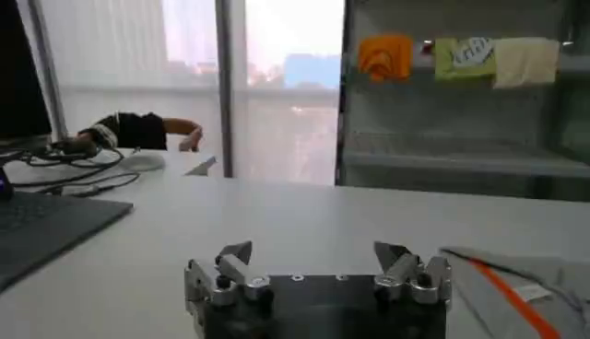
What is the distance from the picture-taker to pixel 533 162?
111.6cm

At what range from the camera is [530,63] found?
100.3 cm

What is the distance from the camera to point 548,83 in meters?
1.011

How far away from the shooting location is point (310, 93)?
1723 mm

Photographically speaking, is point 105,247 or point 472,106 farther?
point 472,106

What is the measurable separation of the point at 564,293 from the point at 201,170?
0.725 m

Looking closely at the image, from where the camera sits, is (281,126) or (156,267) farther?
(281,126)

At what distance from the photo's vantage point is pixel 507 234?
464mm

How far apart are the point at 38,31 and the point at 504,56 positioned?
2.542 meters

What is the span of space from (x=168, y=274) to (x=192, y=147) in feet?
4.056

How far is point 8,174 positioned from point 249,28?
1.348m

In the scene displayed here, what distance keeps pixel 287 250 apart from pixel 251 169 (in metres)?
1.545

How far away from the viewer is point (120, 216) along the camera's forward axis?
1.605 feet

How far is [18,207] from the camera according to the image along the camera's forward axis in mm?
499

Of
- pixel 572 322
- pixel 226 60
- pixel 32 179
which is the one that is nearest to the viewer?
pixel 572 322

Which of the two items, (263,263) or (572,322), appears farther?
(263,263)

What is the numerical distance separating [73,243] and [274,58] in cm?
151.3

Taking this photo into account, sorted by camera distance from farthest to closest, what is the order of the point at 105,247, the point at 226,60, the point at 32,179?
the point at 226,60 → the point at 32,179 → the point at 105,247

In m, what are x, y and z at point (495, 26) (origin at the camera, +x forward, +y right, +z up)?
(1.330, 0.881, 0.649)

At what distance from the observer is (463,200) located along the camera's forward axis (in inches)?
23.29

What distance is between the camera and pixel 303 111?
1.760m

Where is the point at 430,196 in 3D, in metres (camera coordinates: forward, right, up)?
(0.604, 0.267, -0.047)

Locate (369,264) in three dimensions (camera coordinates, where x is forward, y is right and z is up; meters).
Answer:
(0.383, 0.092, -0.116)
